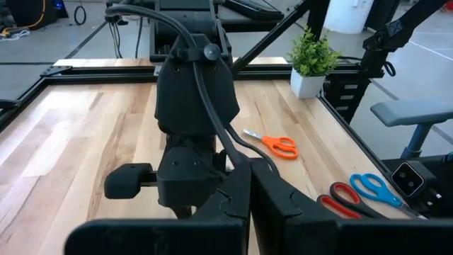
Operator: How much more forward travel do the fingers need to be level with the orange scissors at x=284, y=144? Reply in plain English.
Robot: The forward offset of the orange scissors at x=284, y=144 from the gripper's fingertips along the tool axis is 0.34 m.
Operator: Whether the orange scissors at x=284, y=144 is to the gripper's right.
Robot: Yes.
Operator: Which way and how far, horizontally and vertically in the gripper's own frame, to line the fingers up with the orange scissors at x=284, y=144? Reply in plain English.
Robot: To center the orange scissors at x=284, y=144 on the tool axis, the gripper moves 0.10 m to the right and 0.13 m down.
